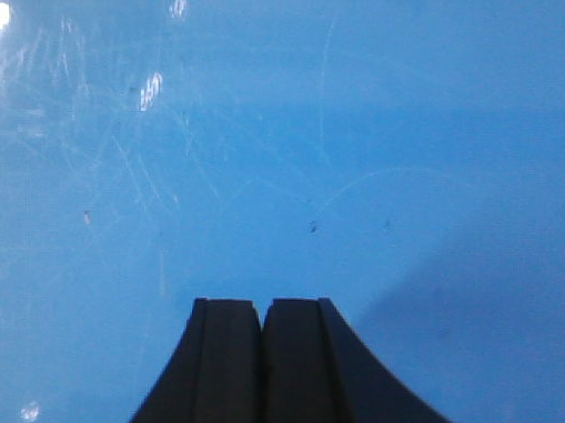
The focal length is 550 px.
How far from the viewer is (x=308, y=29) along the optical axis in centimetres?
18.2

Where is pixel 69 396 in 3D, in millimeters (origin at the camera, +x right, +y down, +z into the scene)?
(-68, 59, 175)

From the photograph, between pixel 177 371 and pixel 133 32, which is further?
pixel 133 32

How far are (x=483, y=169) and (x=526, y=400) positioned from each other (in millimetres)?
73

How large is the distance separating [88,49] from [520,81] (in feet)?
0.467

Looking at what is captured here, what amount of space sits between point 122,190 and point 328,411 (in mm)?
120

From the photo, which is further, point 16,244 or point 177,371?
point 16,244

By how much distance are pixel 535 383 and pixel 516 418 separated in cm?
1.2

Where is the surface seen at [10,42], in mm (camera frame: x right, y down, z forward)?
(-91, -57, 180)

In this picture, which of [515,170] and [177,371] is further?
[515,170]

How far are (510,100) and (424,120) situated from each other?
29 mm

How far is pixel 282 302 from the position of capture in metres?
0.106

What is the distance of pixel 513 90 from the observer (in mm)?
182

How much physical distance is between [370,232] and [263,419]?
0.107 m

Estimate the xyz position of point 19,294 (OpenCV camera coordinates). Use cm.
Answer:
(-8.5, 2.7, 17.7)

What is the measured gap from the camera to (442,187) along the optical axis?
7.10 inches

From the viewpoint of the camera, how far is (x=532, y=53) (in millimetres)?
183

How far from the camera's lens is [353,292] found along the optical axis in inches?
6.97

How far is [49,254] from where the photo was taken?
17.7cm

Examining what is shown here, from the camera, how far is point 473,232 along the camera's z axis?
0.591 ft

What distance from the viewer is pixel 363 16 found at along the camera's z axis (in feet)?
0.597
